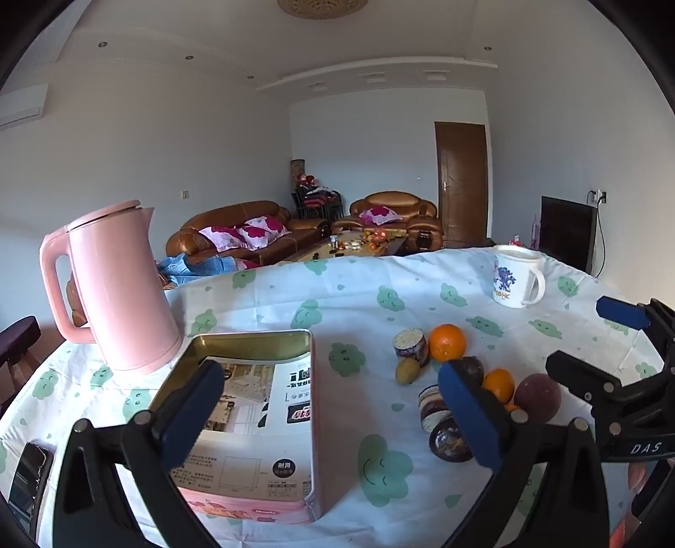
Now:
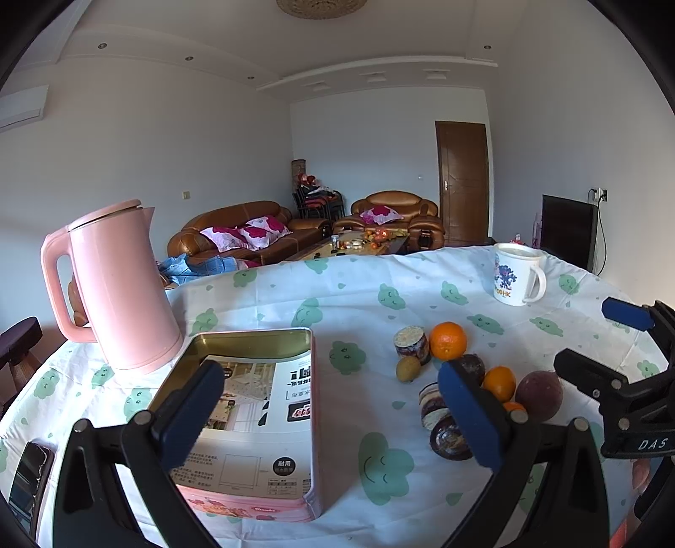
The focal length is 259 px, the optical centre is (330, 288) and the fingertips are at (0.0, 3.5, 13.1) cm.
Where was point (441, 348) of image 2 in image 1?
[440, 351]
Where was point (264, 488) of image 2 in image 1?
[264, 490]
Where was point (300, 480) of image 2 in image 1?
[300, 482]
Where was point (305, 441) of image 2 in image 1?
[305, 443]
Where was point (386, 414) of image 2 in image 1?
[385, 416]
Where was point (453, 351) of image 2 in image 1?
[452, 353]
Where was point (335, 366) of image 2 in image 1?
[334, 368]
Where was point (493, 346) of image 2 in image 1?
[492, 349]
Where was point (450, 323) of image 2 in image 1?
[449, 325]
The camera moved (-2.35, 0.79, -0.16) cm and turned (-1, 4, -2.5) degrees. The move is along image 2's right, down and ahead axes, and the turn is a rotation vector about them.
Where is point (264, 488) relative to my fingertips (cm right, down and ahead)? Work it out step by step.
Same point in image 1: (264, 490)
Lens distortion: too large to triangulate
Estimated depth ~ 14.9 cm
Right of the camera ~ -5.1 cm
Down from the camera ~ 15.3 cm
Offset = (right, down, depth) - fingertips = (-5.1, 15.3, 14.9) - (0.0, 3.5, 13.1) = (-5.1, 11.8, 1.8) cm
Would closing now pinch that exact spot? no
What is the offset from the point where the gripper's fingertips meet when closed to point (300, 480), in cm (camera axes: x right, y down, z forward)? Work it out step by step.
Same point in image 1: (300, 482)
Lens distortion: too large to triangulate
Estimated depth ~ 15.7 cm
Right of the camera ~ -2.3 cm
Down from the camera ~ 14.7 cm
Offset = (right, down, depth) - fingertips = (-2.3, 14.7, 15.7) - (0.0, 3.5, 13.1) = (-2.3, 11.2, 2.6) cm
Would closing now pinch that exact spot? no
